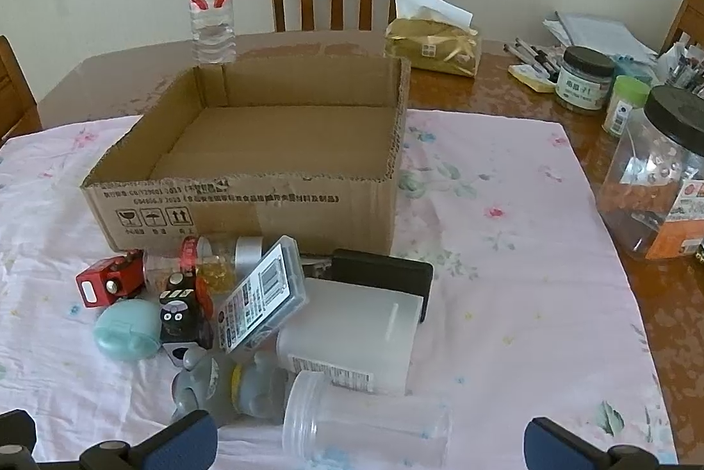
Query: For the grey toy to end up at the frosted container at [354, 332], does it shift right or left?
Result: right
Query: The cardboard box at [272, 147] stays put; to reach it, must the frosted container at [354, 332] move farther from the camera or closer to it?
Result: farther
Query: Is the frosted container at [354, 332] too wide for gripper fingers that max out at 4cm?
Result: Yes.
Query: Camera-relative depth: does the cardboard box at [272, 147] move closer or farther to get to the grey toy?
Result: closer
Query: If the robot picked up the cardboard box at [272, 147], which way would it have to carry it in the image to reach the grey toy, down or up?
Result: down
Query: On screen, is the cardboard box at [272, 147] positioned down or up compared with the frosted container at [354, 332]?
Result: up
